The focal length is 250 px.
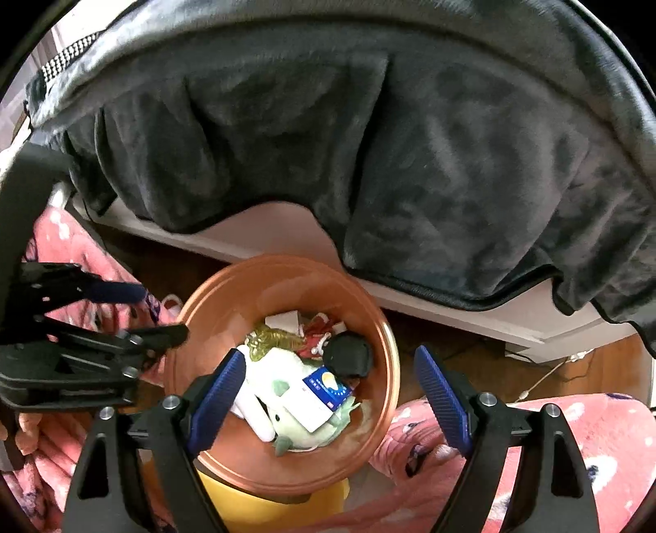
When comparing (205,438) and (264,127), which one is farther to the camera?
(264,127)

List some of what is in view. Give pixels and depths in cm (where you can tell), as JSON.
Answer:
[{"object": "collected trash", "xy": [295, 386], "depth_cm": 27.9}, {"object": "yellow tub", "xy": [230, 504]}, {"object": "orange bin", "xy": [287, 283], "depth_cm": 30.5}, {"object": "grey blanket", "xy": [369, 144], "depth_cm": 10.7}, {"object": "blue-and-white carton", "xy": [326, 388], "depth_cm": 27.6}]

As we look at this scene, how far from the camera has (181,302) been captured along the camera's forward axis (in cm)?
50.8

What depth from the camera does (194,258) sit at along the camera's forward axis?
1.823 ft

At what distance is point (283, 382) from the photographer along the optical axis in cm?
28.3

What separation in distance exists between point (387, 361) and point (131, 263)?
0.723m

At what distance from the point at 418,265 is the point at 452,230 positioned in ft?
0.119

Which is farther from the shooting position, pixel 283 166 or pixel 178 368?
pixel 178 368

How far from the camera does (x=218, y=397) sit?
0.271 feet

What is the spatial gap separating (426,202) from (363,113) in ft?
0.185

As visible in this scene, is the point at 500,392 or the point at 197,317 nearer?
the point at 197,317

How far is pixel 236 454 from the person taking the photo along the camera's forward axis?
0.222 m

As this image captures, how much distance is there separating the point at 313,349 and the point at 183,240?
12.70 inches

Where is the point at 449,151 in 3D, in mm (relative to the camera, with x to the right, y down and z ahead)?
(54, -61, 94)

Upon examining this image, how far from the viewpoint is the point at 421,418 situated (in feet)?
0.916

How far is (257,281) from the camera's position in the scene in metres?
0.287

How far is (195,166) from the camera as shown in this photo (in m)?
0.153

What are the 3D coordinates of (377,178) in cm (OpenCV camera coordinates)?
(2.4, -5.4, 11.9)
